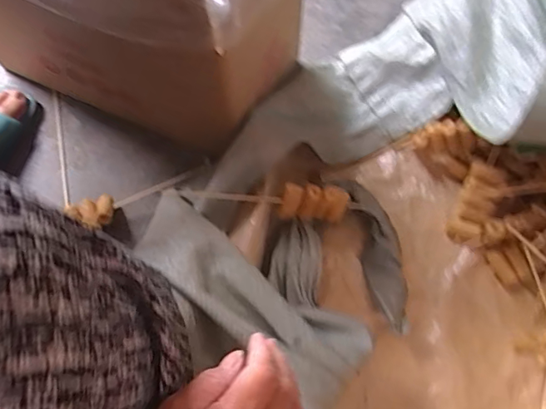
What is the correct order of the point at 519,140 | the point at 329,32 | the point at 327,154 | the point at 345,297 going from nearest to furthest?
the point at 519,140 < the point at 345,297 < the point at 327,154 < the point at 329,32

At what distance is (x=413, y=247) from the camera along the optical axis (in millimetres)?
603

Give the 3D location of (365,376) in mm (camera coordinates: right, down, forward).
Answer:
(101, 188, 548)

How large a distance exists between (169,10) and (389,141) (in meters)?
0.355

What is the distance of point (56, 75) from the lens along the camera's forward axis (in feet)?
2.045

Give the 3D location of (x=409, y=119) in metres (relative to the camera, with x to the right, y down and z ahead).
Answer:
(0.175, -0.109, 0.641)

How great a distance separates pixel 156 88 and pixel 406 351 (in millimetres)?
401

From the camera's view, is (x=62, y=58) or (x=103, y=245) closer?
(x=103, y=245)

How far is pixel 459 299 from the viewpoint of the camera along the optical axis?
58.3 cm

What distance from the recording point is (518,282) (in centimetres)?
57.6

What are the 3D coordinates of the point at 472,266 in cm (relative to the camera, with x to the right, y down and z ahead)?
(23.4, 7.3, 59.1)

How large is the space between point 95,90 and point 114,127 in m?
0.064

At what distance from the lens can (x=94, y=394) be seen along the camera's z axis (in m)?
0.193

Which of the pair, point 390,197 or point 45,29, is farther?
point 390,197

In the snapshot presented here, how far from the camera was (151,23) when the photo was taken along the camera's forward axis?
0.402 m

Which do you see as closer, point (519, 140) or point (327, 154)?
point (519, 140)

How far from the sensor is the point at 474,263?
0.592 m

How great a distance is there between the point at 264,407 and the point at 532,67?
1.258 ft

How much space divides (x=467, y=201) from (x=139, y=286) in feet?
1.491

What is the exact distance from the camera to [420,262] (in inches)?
23.46

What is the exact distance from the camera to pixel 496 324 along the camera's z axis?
0.571 metres

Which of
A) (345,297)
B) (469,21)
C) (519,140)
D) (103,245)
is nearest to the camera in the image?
(103,245)

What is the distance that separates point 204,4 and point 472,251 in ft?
1.371
